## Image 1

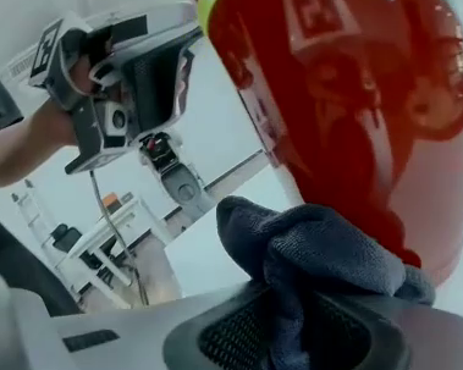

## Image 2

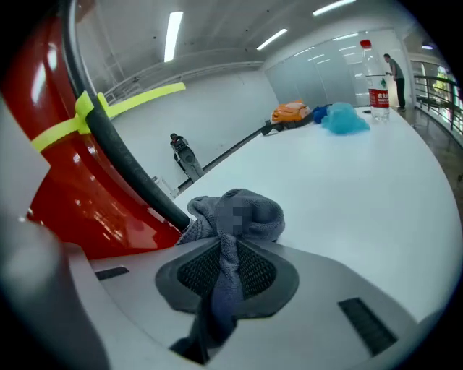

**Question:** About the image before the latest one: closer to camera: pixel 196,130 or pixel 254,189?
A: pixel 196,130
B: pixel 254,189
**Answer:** B

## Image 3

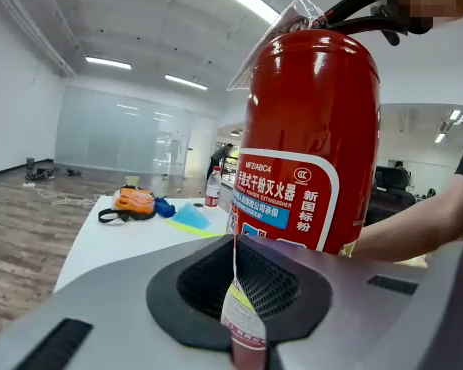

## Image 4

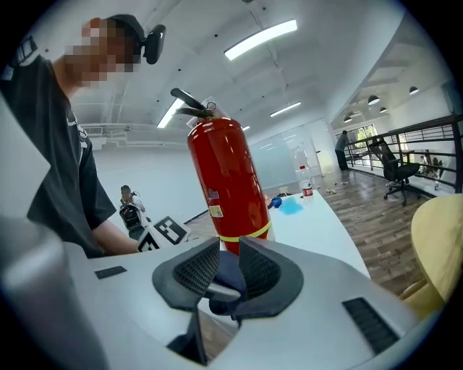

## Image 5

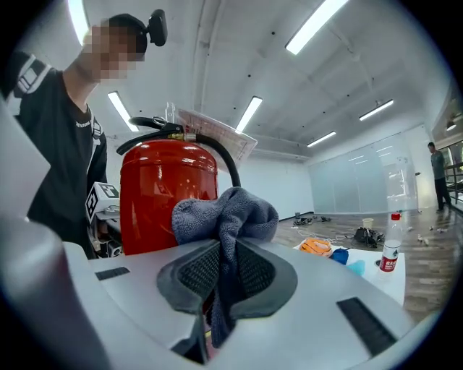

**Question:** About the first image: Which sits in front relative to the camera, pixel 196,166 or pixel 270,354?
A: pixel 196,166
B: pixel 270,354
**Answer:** B

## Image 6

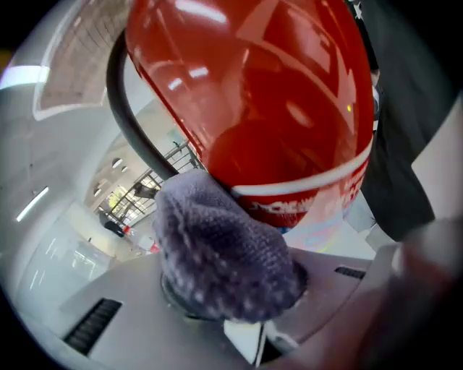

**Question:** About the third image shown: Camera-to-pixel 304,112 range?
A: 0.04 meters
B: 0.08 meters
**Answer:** B

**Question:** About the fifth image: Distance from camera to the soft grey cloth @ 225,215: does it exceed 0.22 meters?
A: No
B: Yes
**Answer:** A

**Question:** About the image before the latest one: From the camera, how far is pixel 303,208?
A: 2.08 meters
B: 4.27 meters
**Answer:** B

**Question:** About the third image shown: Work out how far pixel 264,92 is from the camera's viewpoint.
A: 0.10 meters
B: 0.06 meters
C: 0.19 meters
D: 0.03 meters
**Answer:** A

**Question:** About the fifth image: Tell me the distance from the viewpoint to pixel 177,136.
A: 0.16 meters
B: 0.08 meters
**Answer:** A

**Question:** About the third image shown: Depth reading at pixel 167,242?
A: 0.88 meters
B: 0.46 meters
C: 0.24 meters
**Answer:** B

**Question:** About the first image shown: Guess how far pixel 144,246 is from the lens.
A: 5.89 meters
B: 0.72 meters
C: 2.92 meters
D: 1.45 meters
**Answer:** C

